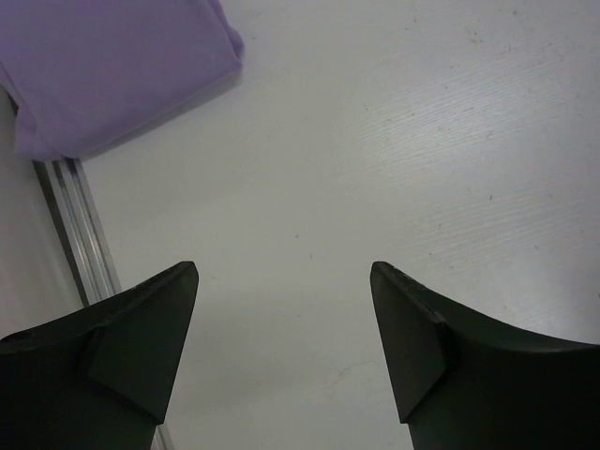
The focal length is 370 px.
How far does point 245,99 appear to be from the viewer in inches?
14.57

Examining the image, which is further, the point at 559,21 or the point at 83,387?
the point at 559,21

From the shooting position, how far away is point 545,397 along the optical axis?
5.1 cm

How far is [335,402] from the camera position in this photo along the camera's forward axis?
0.374 m

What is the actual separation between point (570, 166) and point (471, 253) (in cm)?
12.3

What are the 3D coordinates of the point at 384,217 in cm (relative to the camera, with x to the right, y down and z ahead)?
(9.1, -1.3, 36.1)

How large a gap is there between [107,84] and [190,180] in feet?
0.382

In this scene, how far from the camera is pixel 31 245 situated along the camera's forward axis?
0.415 meters

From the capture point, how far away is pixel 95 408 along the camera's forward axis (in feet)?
0.252

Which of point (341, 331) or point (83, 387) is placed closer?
point (83, 387)

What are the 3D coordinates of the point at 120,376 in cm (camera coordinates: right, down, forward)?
(-4.2, 3.5, 8.7)

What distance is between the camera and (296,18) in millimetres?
362

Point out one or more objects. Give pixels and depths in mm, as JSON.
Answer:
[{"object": "lavender shirt", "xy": [112, 65], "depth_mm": 341}]

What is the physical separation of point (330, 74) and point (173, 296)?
1.000 feet

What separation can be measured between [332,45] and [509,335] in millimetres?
352

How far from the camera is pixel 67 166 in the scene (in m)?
0.395

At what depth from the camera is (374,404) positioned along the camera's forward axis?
1.215 feet
